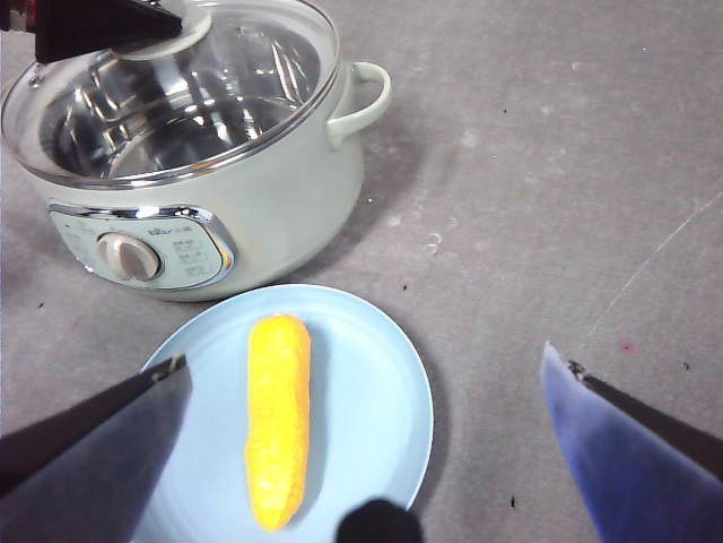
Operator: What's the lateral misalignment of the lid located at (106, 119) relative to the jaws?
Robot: About 21.6 centimeters to the left, I think.
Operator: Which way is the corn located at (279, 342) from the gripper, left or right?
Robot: Left for the corn located at (279, 342).
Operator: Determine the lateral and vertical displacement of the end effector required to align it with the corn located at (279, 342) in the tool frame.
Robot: It's 5.9 centimeters to the left and 9.2 centimeters down.
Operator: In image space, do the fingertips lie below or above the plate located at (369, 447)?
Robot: In the photo, the fingertips are above the plate located at (369, 447).
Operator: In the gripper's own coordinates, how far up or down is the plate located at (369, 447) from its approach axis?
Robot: The gripper should go 14.6 centimeters down.
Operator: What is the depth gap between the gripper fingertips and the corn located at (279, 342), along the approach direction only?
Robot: Approximately 17.7 centimeters.
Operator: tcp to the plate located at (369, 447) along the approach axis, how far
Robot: Roughly 14.1 centimeters ahead of the tips.
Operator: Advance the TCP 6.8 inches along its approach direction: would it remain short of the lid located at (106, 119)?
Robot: Yep.
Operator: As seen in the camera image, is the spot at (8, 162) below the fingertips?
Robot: Nope.
